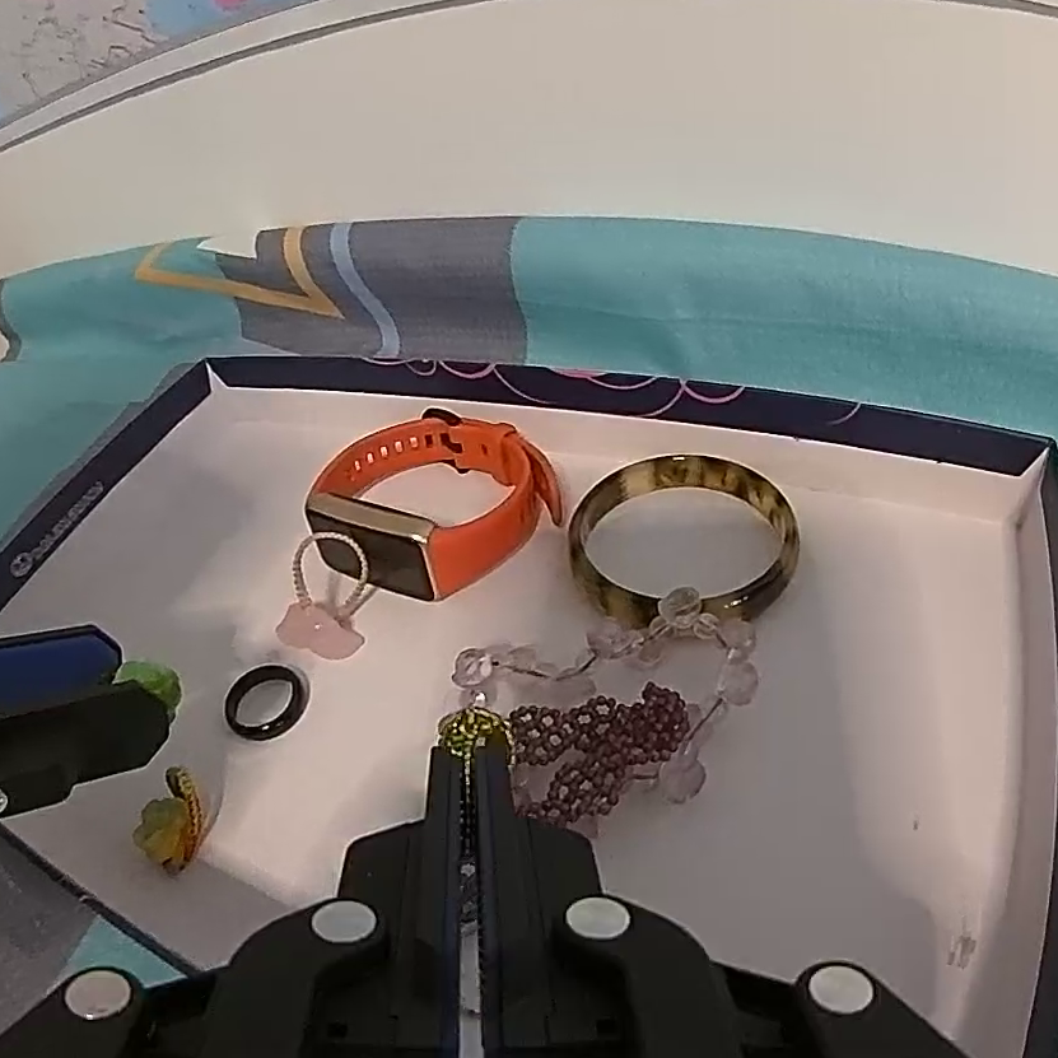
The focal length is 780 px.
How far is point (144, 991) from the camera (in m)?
0.07
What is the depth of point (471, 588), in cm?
21.0
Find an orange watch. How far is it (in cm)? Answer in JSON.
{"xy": [415, 554], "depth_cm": 19.9}
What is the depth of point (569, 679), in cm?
17.5
